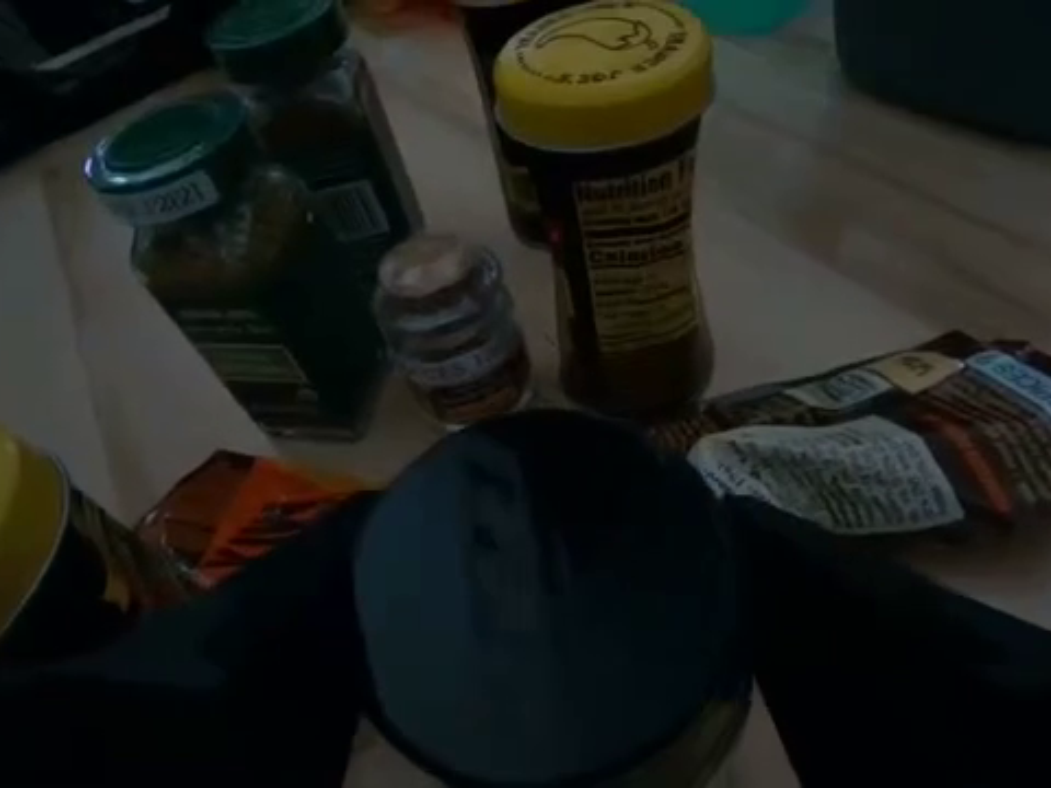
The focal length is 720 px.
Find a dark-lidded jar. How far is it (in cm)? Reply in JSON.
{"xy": [239, 261], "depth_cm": 19.2}
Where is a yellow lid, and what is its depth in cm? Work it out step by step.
Position in the image: (605, 77)
Edge pixels: (495, 74), (710, 74)
Apparent span = 710 − 495 = 215 px
Real span ≈ 4.6 cm
Distance from the camera = focal length × real span / apparent span = 720 × 4.6 / 215 = 15.4 cm
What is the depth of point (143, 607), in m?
0.13
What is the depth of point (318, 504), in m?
0.21
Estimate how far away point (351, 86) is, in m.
0.23
